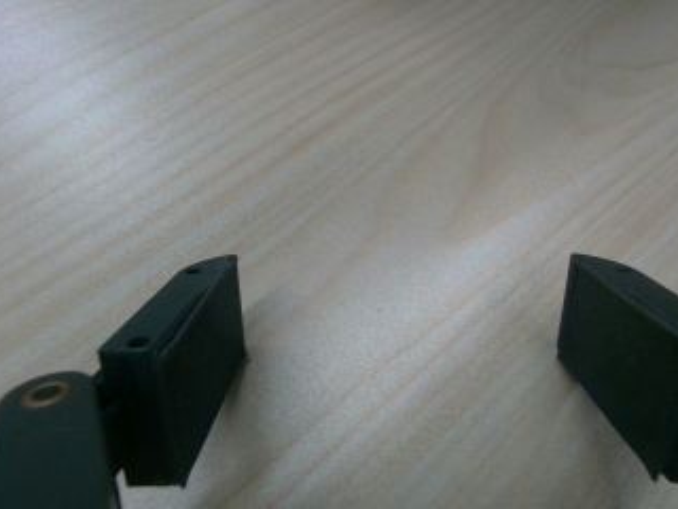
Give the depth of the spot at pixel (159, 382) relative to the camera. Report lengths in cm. approx. 6.3 centimeters
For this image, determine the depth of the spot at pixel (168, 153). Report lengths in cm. approx. 13.7 centimeters
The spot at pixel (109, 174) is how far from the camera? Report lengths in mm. approx. 134 millimeters
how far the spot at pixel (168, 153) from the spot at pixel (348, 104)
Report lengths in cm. approx. 5.6 centimeters
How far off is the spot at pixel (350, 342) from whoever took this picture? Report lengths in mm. approx. 107 millimeters
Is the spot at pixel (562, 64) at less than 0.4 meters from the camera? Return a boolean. true
